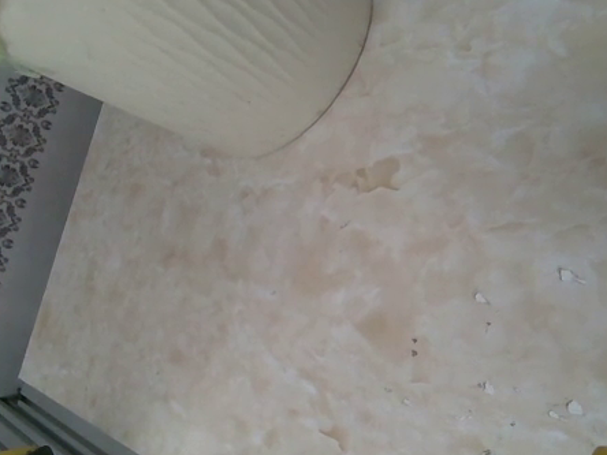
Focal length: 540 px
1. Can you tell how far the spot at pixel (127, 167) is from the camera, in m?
Approx. 0.680 m.
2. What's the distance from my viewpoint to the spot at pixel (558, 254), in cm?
Approx. 30.2 cm.
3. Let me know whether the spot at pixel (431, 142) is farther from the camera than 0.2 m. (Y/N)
Y.
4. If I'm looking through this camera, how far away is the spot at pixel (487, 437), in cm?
Approx. 29.4 cm.
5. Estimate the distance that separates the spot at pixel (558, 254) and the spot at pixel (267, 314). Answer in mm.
Approx. 231 mm.
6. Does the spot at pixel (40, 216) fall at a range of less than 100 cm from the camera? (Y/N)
Y.
